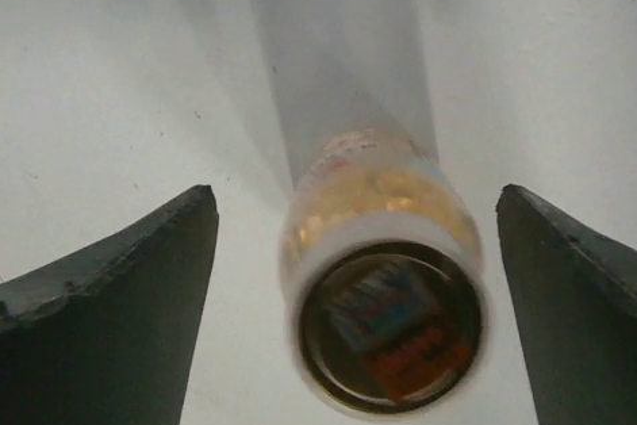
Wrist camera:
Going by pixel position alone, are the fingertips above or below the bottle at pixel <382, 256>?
above
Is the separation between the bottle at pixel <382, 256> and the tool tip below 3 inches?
yes
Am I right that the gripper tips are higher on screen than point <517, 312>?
yes
